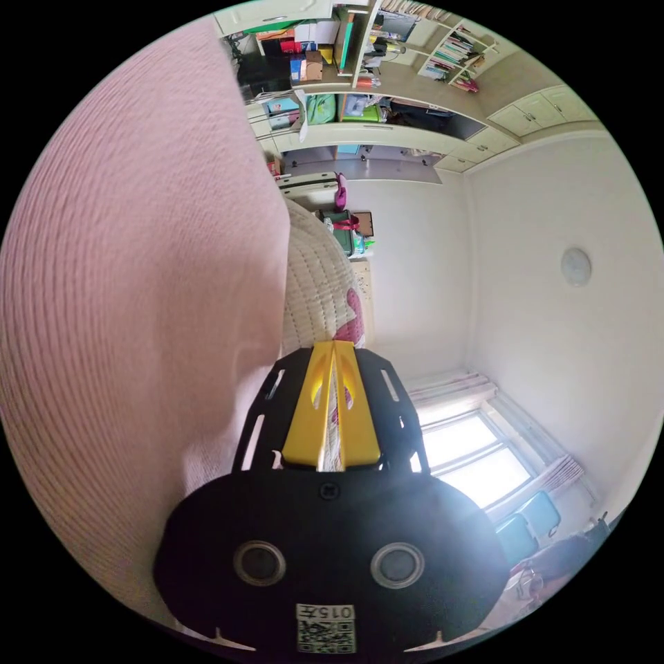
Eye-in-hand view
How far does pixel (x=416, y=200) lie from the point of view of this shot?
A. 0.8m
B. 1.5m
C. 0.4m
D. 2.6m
D

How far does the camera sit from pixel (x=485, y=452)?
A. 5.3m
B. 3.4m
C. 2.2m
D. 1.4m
C

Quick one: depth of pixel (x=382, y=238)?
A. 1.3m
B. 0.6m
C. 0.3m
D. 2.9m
D

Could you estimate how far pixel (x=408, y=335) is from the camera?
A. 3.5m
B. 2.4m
A

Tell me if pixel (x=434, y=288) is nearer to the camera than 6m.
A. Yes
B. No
A

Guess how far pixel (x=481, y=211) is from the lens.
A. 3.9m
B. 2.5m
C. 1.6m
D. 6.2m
B

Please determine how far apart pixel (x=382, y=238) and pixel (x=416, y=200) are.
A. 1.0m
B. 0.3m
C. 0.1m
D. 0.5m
A

